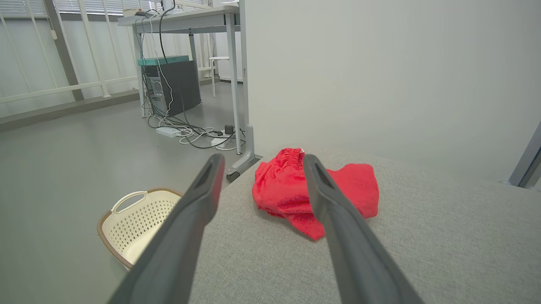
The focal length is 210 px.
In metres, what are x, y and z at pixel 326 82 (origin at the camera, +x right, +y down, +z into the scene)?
(0.212, -0.237, 0.778)

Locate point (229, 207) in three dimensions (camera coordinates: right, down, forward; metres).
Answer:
(-0.071, 0.107, 0.354)

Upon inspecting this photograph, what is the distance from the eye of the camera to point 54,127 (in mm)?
1915

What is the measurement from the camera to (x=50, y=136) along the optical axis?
1708 millimetres

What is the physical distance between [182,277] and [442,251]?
324 millimetres

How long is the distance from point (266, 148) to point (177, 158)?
607mm

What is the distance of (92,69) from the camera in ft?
7.503

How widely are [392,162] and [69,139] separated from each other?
224.6 cm

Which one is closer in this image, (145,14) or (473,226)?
(473,226)

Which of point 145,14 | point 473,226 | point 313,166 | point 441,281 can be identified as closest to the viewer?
point 313,166

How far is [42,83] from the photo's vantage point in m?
2.021

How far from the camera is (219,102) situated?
2.319 m

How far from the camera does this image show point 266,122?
1003mm

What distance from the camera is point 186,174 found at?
3.689ft

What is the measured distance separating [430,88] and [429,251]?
0.561 meters

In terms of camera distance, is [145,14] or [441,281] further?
[145,14]

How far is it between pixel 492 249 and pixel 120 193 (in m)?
1.302

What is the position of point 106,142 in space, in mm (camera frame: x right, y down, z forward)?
(-1252, -18, 1539)

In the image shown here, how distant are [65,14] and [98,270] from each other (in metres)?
2.653

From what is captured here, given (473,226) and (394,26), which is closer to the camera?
(473,226)

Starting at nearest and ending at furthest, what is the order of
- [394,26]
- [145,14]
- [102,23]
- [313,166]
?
[313,166] < [394,26] < [145,14] < [102,23]

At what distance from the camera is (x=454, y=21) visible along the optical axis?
1.755 ft

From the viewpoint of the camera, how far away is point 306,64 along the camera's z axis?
79.4 cm
